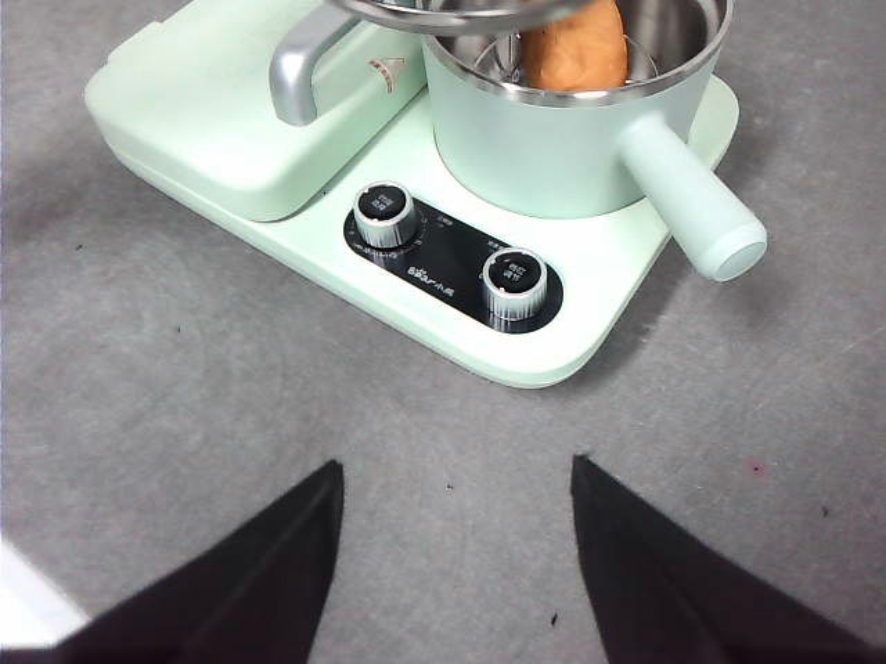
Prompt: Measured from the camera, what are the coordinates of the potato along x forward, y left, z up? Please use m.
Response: 0.305, -0.058, 0.134

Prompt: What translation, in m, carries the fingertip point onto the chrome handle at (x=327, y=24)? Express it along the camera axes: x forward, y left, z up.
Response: 0.219, 0.070, 0.197

